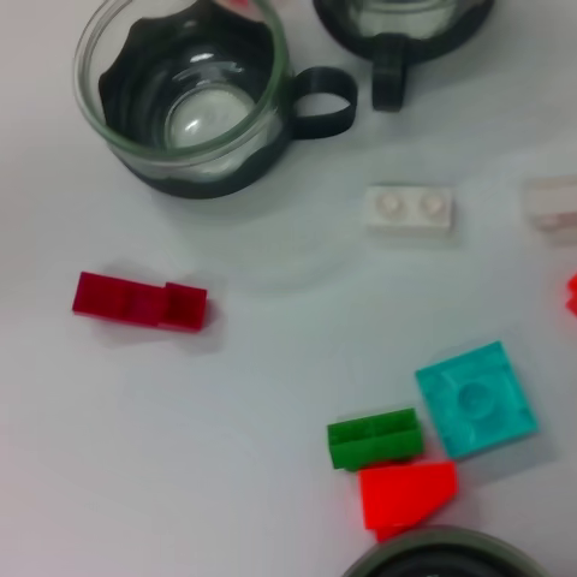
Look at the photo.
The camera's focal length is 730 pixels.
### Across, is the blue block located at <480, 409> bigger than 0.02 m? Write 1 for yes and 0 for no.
1

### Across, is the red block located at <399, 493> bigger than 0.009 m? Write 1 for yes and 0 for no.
1

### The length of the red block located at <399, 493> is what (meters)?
0.031 m.

